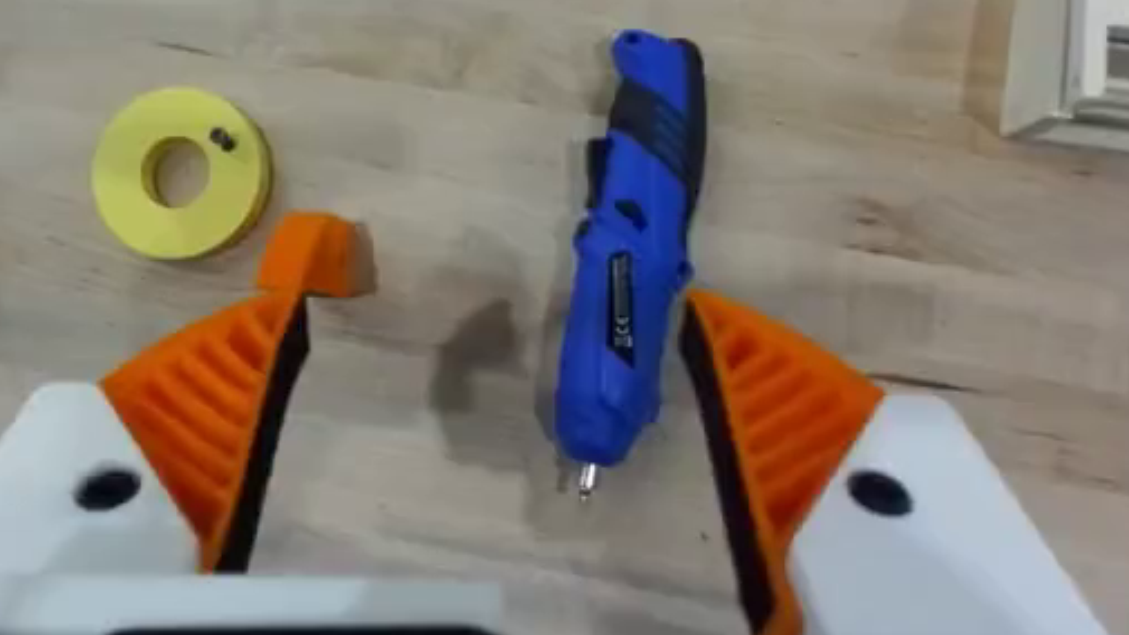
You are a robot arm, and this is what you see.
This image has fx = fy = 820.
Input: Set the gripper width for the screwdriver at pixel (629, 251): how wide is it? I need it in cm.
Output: 5.4 centimetres
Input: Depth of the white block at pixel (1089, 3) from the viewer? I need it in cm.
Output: 34.5 centimetres
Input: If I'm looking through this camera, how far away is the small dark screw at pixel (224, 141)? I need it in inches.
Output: 16.1 inches
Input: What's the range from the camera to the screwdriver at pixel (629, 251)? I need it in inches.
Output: 14.5 inches
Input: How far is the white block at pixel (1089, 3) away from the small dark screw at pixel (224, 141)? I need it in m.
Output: 0.394 metres
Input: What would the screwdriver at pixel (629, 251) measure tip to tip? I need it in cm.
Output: 19.9 centimetres
